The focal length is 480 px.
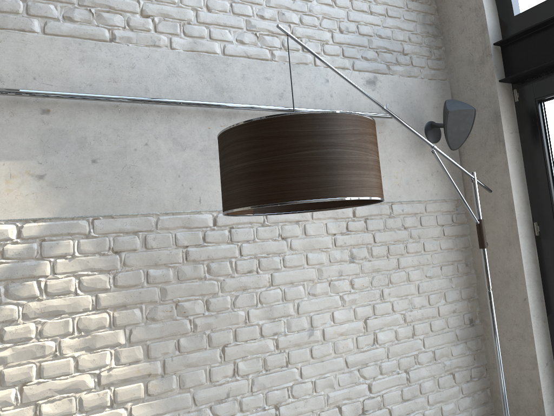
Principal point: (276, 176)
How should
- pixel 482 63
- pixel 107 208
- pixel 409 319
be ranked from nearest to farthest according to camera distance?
1. pixel 107 208
2. pixel 409 319
3. pixel 482 63

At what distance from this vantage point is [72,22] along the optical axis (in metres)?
2.11

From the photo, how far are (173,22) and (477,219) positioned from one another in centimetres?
188

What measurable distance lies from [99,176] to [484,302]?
2.38 meters

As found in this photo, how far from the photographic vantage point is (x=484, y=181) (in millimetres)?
2961

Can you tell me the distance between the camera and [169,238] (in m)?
2.15

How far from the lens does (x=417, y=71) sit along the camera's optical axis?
3.06 meters

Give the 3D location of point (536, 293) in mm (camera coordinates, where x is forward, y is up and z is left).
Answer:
(2753, -672, -1492)

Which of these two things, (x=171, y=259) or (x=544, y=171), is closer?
(x=171, y=259)

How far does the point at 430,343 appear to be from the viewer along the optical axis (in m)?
2.77

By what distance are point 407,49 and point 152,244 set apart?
6.58 feet

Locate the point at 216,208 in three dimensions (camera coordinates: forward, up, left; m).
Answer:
(2.28, -0.15, 0.29)

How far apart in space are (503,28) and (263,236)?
2.00 metres

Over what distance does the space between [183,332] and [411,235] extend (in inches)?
56.7

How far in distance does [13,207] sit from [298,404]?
5.15 ft

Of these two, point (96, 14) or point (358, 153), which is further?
point (96, 14)

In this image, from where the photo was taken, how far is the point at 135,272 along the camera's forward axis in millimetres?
2061

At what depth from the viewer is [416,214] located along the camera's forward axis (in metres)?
2.88

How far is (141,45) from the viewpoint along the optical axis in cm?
224

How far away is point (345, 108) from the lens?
2.74 metres

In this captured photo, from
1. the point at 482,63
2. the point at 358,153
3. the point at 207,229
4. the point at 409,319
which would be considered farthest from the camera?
the point at 482,63

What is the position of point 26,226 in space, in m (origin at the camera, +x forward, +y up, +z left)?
(1.89, -0.20, 0.99)

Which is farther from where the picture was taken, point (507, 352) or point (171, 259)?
point (507, 352)
